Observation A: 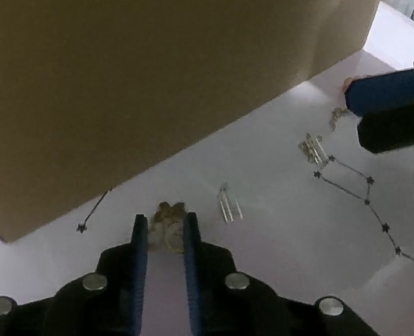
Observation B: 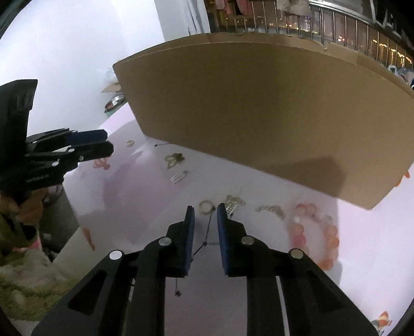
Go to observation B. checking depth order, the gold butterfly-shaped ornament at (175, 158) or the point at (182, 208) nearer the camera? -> the point at (182, 208)
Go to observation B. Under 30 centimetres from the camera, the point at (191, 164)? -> yes
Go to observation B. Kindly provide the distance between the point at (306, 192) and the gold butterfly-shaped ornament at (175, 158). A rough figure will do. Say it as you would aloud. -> fourteen centimetres
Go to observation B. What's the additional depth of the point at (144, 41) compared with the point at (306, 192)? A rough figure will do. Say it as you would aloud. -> eighty-five centimetres
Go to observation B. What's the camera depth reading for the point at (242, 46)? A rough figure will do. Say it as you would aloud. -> seven centimetres
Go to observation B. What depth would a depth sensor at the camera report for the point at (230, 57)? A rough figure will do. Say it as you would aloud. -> eight centimetres
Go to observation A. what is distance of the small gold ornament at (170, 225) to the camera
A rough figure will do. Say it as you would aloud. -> thirteen centimetres
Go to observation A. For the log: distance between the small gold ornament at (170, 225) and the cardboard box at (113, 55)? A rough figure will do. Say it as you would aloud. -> eight centimetres
